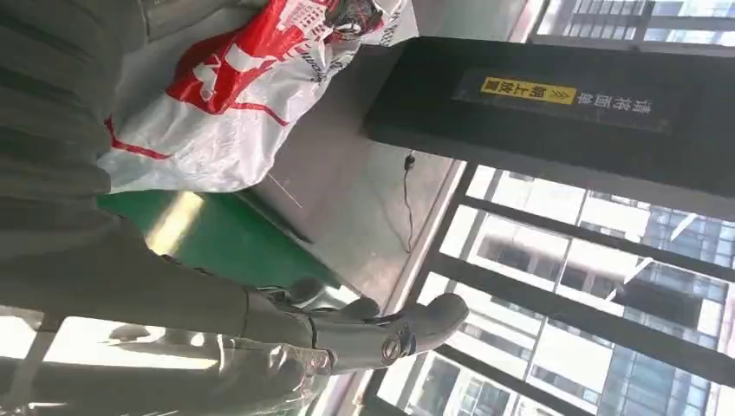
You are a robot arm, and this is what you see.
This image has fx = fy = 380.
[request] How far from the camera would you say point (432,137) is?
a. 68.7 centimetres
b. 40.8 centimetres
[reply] b. 40.8 centimetres
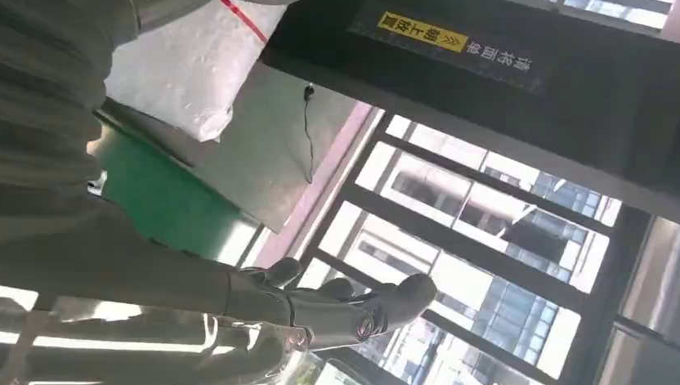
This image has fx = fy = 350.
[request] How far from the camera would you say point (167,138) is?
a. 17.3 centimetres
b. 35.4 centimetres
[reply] b. 35.4 centimetres
